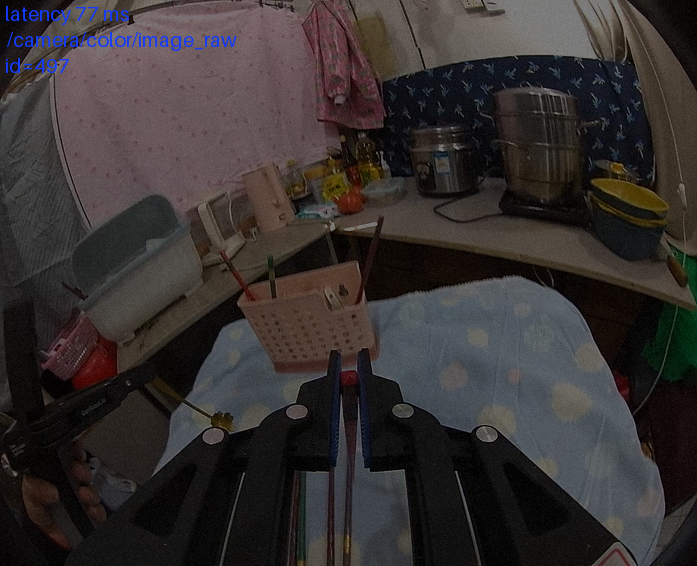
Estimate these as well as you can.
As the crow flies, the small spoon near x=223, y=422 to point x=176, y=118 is 38.5 inches.
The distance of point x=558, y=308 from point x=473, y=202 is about 22.4 inches.
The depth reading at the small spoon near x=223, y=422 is 14.5 inches.
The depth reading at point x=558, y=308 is 13.5 inches.
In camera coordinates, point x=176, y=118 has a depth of 26.1 inches.
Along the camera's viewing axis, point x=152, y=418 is 22.3 inches out.
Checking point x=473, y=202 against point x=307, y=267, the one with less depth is point x=473, y=202.
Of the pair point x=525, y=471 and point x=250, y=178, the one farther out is point x=250, y=178.
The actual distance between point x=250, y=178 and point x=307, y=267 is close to 16.3 inches.
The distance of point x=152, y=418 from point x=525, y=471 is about 34.3 inches.
